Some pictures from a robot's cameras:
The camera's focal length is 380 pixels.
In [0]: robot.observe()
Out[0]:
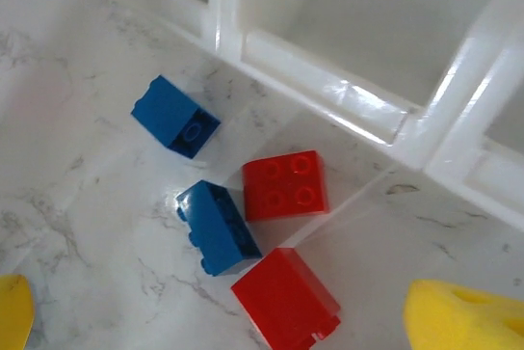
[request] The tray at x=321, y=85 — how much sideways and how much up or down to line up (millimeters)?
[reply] Right: 49 millimetres, then up: 25 millimetres
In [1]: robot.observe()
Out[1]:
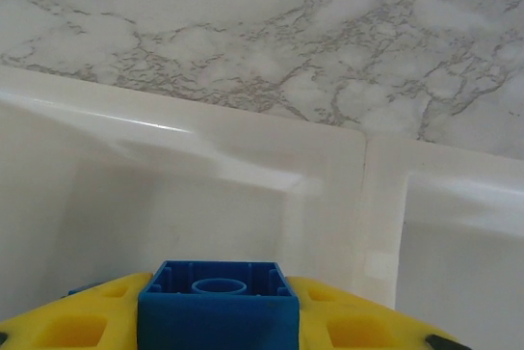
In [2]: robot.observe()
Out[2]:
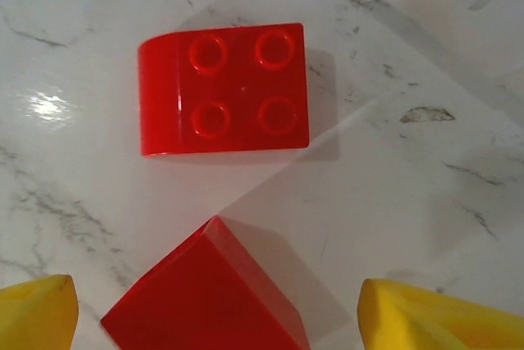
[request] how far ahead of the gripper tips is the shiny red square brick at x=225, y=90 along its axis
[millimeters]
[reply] 20 millimetres
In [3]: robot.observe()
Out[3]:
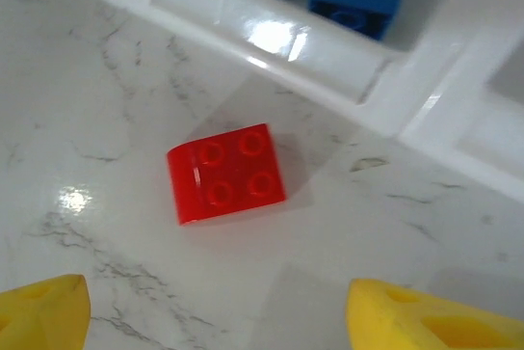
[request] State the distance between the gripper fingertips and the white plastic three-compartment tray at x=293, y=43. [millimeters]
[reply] 87 millimetres
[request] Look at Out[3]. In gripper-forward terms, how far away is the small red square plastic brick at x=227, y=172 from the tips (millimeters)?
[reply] 59 millimetres
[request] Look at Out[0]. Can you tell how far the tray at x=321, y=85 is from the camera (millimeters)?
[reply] 181 millimetres
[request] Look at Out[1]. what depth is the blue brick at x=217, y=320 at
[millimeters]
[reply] 73 millimetres
